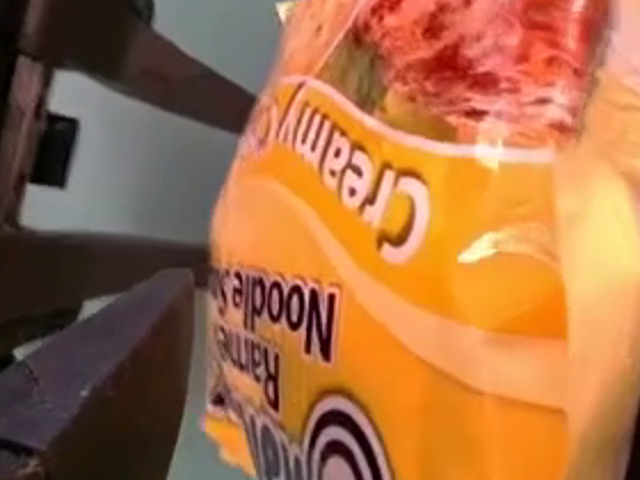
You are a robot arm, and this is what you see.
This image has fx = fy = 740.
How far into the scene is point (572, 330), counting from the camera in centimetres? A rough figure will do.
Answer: It's about 7 cm away.
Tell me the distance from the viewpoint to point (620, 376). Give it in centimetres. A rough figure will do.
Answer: 7 cm from the camera.
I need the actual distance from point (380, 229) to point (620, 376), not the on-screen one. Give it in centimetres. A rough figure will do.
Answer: I get 3 cm.
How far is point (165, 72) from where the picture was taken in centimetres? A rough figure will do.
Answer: About 18 cm.
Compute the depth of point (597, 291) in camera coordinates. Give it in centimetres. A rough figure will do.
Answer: 6 cm.
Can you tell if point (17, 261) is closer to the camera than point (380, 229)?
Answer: no
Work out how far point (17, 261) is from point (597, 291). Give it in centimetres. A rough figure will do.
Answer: Around 14 cm, point to point.
